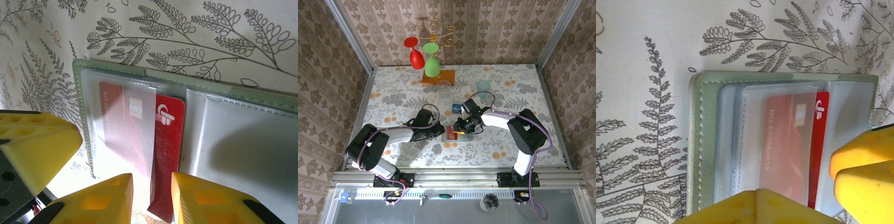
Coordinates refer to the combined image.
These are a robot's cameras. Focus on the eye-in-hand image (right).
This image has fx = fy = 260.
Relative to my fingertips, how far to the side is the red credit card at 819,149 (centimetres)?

Right: 3.6 cm.

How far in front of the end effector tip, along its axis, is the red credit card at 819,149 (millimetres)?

52 mm.

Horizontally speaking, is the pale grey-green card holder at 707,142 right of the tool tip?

No.

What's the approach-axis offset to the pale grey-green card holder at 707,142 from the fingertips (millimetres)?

9 mm.

